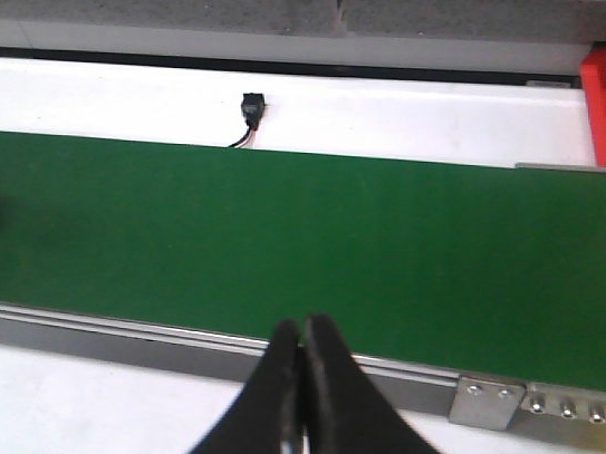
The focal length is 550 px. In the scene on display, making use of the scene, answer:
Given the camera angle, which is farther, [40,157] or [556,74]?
[556,74]

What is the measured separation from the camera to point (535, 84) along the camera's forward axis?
0.518m

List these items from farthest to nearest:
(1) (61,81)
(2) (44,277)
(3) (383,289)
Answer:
1. (1) (61,81)
2. (2) (44,277)
3. (3) (383,289)

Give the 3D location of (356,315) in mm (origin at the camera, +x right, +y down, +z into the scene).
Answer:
(31, 50, 317)

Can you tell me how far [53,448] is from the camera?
36.0cm

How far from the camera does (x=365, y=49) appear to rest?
0.529 m

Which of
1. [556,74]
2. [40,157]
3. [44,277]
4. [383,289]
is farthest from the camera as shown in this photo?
[556,74]

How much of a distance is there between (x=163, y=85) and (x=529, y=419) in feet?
1.489

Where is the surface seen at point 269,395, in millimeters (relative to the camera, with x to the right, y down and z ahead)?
(-5, 25, 82)

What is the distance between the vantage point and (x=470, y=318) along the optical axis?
31.0cm

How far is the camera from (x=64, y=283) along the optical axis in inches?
13.78

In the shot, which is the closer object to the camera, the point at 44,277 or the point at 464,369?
the point at 464,369

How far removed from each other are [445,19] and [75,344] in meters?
0.390

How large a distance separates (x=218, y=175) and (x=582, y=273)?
9.46 inches

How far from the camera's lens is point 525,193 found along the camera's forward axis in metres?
0.356

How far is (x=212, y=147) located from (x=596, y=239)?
26.3 centimetres

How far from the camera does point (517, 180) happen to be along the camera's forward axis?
36.3 cm

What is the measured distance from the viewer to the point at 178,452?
0.351m

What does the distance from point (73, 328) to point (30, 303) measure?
3.0 cm

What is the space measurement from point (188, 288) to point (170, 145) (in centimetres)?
12.9

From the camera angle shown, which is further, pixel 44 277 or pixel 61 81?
pixel 61 81

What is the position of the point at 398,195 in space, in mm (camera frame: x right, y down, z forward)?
(64, -21, 365)

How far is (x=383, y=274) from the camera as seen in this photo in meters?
0.331
